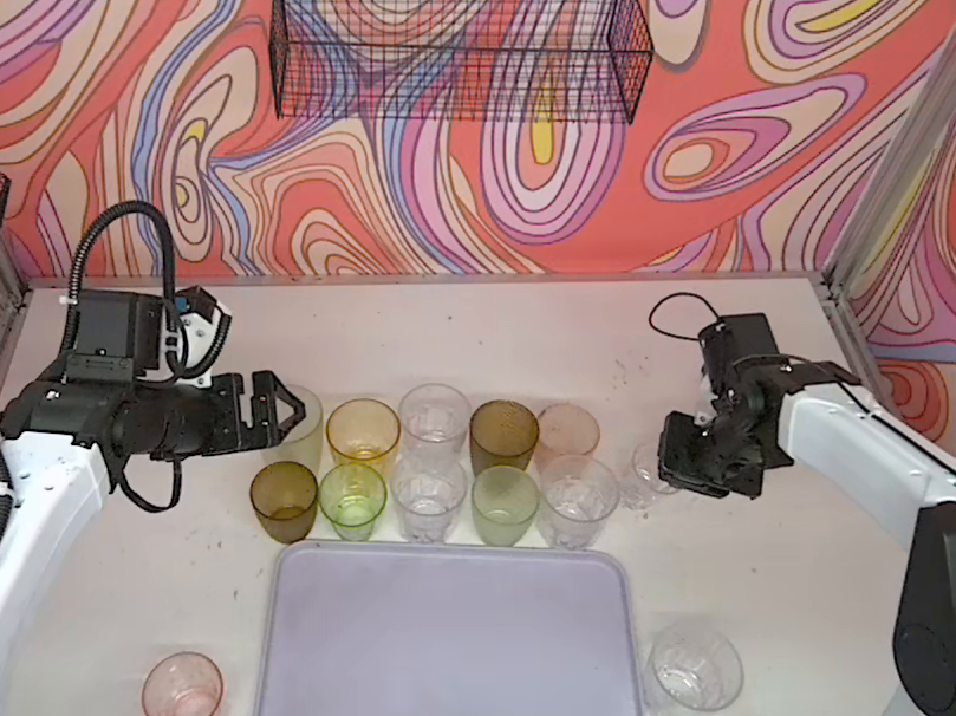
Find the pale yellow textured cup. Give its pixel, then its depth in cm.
(307, 444), 94.3 cm
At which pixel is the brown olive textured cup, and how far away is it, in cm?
(502, 430), 99.7 cm
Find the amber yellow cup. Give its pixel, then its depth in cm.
(358, 431), 98.8 cm
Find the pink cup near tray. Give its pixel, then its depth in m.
(183, 692), 0.863 m
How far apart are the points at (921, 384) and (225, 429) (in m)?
0.89
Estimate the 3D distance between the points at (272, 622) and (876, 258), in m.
0.95
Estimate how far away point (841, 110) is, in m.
1.08
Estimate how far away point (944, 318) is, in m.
1.04
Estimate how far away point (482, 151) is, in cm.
112.2
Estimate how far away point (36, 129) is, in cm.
107.7
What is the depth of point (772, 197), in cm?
117.7
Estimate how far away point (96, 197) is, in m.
1.16
